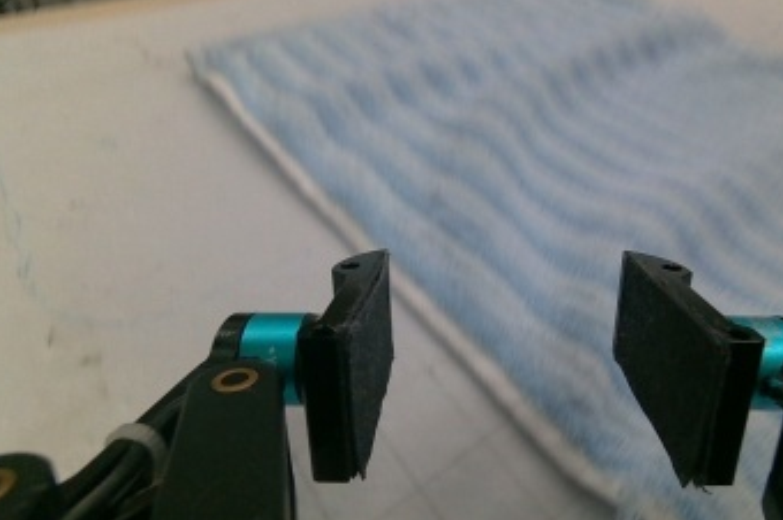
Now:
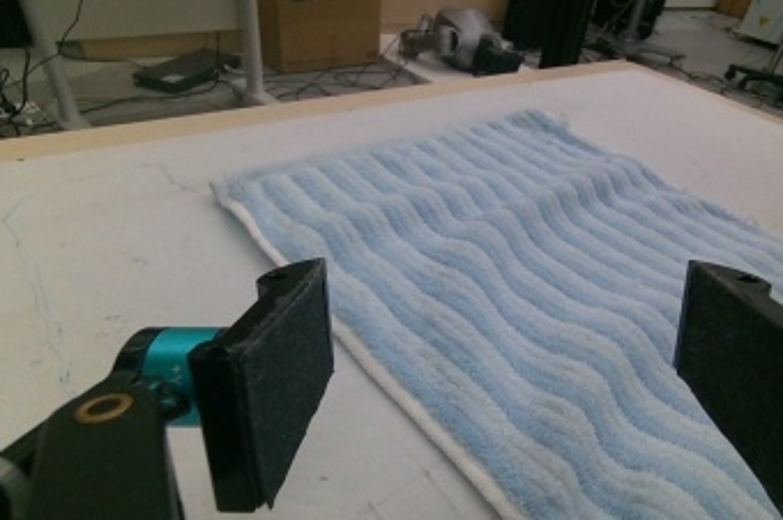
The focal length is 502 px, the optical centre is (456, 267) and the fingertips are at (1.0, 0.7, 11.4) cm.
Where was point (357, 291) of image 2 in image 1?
[352, 167]
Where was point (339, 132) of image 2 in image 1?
out of view
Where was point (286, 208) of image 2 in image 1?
[274, 78]
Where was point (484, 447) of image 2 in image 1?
[498, 342]
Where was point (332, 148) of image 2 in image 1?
[330, 9]
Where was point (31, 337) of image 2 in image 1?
out of view
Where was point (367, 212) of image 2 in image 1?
[367, 79]
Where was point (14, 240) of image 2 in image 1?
out of view
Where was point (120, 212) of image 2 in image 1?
[88, 92]
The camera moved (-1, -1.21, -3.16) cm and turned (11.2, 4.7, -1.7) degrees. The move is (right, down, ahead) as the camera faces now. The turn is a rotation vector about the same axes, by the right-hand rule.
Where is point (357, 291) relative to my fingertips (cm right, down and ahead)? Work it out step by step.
In image 1: (352, 167)
Lens distortion: small
Without the rotation = (352, 167) rotated by (-11.2, -4.7, 1.7) degrees = (312, 262)
Parallax in x = 312 − 357 = -45 px
Pixels from centre = 312 − 456 = -144 px
Depth = (focal length × move right − pixels from centre × move ahead) / parallax = (502 × (-1) − (-144) × (-3.16)) / (-45) = (-502 − 455.04) / (-45) = -957.04 / (-45) = 21.3 cm
Right of the camera = (x − centre x) × depth / focal length = (357 − 456) × 21.3 / 502 = -4.2 cm
Down from the camera = (y − centre y) × depth / focal length = (291 − 267) × 21.3 / 502 = 1.0 cm
Offset = (right, down, depth) − fingertips = (-4.2, 1.0, 21.3) − (1.0, 0.7, 11.4) = (-5.2, 0.3, 9.9) cm
Between the fingers? no
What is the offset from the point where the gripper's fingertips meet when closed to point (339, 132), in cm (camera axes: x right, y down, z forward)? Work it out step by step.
In image 1: out of view, so can't triangulate
Depth ≈ 34.7 cm
Right of the camera = (x − centre x) × depth / focal length = (339 − 456) × 34.7 / 502 = -8.1 cm
Down from the camera = (y − centre y) × depth / focal length = (132 − 267) × 34.7 / 502 = -9.3 cm
Offset = (right, down, depth) − fingertips = (-8.1, -9.3, 34.7) − (1.0, 0.7, 11.4) = (-9.1, -10.0, 23.3) cm
Between the fingers? no
